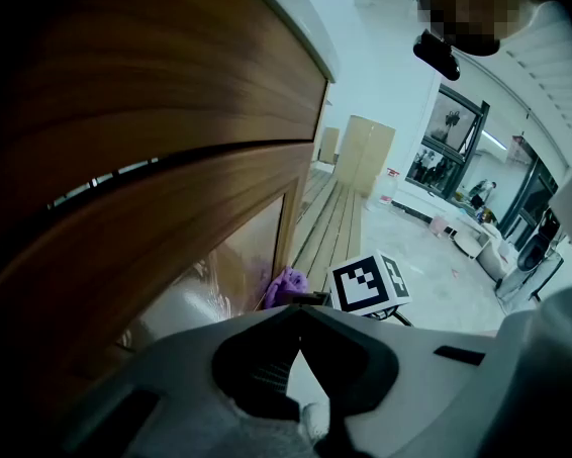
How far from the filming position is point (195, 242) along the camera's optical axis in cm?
7.0

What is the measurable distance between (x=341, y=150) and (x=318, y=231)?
4.818 feet

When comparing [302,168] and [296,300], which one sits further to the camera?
[296,300]

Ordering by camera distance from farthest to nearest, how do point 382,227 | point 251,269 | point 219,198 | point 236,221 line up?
1. point 382,227
2. point 251,269
3. point 236,221
4. point 219,198

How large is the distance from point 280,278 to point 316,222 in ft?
2.82

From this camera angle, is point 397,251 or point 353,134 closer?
point 397,251

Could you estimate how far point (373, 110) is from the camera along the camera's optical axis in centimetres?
144.8

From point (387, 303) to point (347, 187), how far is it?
205.1 centimetres

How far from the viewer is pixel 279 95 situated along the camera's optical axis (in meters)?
0.07

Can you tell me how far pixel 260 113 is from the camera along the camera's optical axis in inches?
2.77

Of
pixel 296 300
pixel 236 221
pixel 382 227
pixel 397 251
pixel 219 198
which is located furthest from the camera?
pixel 382 227

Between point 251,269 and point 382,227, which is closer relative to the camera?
point 251,269

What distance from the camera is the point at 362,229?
4.234 feet

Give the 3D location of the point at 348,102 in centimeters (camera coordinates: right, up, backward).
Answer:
(77.3, 163.2, -152.0)

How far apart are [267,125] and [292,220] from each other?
5.64 inches

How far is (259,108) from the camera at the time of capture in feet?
0.22

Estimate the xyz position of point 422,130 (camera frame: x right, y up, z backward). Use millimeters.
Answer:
(1705, 1250, -1285)

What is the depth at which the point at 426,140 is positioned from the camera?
4.641 ft

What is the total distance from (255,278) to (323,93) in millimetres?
233

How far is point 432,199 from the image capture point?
1.61 metres

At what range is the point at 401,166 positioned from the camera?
5.315ft

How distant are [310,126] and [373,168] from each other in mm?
2122

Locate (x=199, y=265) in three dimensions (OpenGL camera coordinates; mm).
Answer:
(-54, -22, -87)
